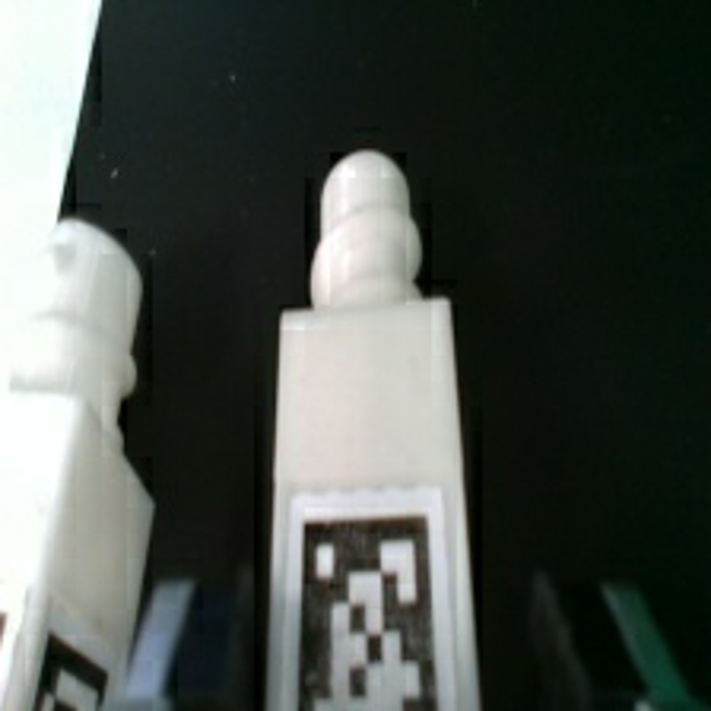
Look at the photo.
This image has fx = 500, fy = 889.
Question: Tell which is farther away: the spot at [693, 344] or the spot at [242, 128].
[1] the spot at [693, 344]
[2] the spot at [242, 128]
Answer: 2

